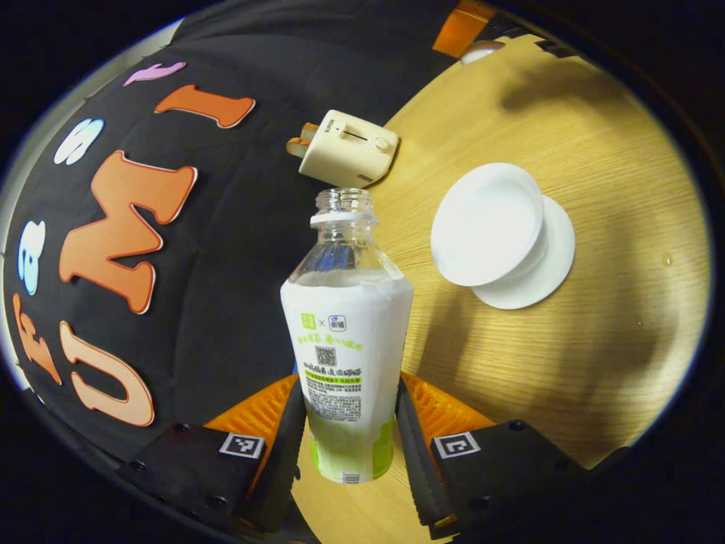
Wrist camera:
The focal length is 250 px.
Operator: Give me the range from the camera to the spot at pixel (x=342, y=182). Report lengths in m. Format: JSON
Robot: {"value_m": 0.480}
Operator: Along the optical axis, what's the offset from the spot at pixel (x=313, y=334) to the spot at pixel (x=156, y=350)? Report lengths in m. Format: JSON
Robot: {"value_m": 0.259}
Operator: how far past the spot at pixel (x=353, y=243) is the spot at pixel (x=187, y=351), depth-wise
Report lengths in m. Format: JSON
Robot: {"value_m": 0.286}
Operator: Does the camera see the spot at pixel (x=314, y=418) at a greater distance than the spot at pixel (x=427, y=236)? Format: JSON
Robot: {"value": false}
Operator: Estimate, in the real 3D scene, the distance from the spot at pixel (x=353, y=243) to the spot at pixel (x=313, y=334). Report lengths in m. Format: JSON
Robot: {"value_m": 0.045}
Operator: Find the distance between the spot at pixel (x=342, y=182) and the spot at pixel (x=314, y=418). Report lengths in m. Format: JSON
Robot: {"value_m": 0.485}
